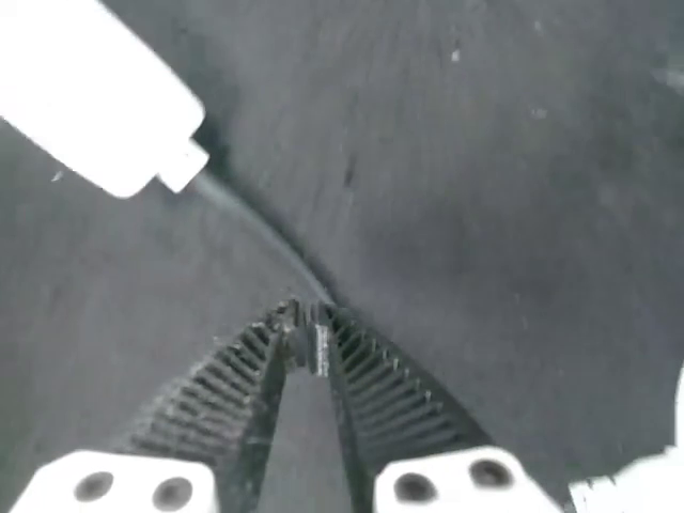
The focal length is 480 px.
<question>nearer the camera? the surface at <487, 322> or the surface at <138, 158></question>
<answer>The surface at <138, 158>.</answer>
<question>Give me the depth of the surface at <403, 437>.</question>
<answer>3.4 inches.</answer>
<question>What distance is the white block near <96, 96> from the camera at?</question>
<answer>4.3 inches.</answer>
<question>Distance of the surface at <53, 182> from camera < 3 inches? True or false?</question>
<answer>False.</answer>
